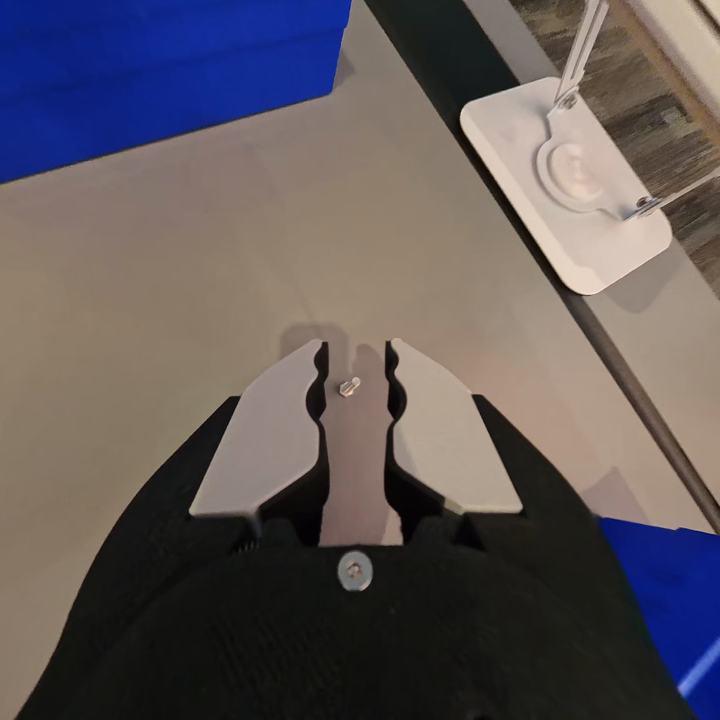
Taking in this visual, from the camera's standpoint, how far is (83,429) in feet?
0.610

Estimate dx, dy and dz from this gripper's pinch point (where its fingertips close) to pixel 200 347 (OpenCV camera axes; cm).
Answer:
(-10.9, -0.2, 6.4)

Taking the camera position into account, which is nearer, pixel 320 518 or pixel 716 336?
pixel 320 518

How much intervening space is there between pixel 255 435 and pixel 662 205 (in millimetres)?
378

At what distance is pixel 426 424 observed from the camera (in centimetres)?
8.4

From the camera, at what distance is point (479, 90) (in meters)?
0.314

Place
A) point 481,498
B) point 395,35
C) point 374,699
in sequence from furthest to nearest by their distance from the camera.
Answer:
1. point 395,35
2. point 481,498
3. point 374,699

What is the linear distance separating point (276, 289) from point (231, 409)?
0.156 metres

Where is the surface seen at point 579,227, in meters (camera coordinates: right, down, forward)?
(0.215, -0.130, 0.297)

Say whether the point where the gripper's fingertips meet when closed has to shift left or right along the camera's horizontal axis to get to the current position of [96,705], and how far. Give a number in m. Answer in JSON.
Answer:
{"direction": "left", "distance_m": 0.031}

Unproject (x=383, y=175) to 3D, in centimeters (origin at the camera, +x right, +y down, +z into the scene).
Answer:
(2.1, -16.4, 26.9)

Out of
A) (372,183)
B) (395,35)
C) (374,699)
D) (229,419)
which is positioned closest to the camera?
(374,699)

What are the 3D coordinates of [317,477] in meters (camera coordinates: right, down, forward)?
(-0.010, 0.028, 0.072)

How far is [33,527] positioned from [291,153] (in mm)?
309

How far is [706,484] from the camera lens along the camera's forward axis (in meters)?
0.269

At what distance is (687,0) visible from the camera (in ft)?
0.508

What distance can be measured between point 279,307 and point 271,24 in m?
0.182

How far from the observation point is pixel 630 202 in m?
0.316

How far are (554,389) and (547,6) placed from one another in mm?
2489

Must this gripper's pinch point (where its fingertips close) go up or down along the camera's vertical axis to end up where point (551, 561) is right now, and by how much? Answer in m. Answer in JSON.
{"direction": "down", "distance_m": 0.043}

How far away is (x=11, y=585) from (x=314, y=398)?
0.216m

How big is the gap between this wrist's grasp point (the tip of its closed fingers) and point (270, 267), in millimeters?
126

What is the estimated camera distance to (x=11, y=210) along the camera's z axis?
20.3 centimetres

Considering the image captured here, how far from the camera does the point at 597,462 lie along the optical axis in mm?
251

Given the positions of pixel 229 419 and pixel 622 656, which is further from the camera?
pixel 229 419

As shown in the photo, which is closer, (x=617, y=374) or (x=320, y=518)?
(x=320, y=518)

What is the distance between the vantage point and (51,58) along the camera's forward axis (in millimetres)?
160
